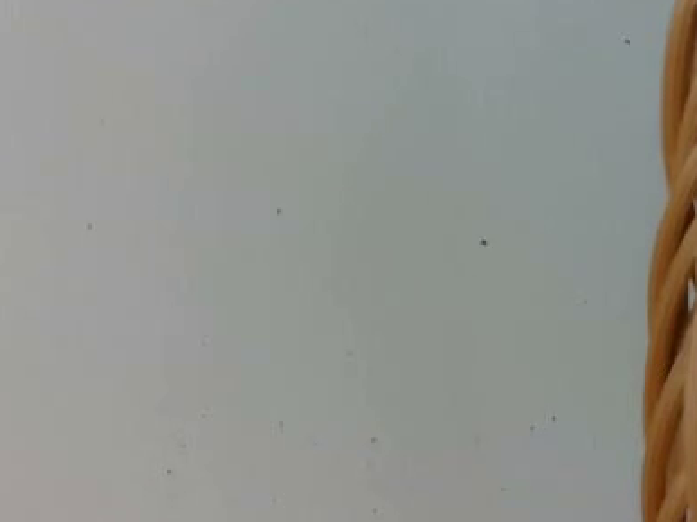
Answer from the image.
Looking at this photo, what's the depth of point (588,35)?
0.267 meters
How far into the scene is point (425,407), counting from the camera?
0.254 meters
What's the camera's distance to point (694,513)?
0.124 meters
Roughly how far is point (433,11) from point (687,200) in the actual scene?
0.142 meters
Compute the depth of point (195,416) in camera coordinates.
0.240 meters
